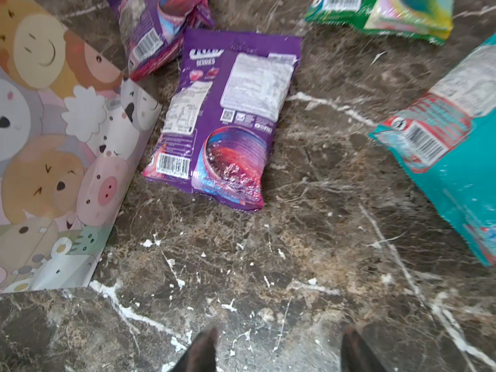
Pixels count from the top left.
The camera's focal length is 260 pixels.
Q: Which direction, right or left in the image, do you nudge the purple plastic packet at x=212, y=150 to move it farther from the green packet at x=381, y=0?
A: left
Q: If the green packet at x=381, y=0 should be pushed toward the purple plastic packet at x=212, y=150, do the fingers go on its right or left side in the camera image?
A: right
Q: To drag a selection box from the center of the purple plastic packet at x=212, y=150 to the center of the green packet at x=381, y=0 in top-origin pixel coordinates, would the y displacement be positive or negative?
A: negative
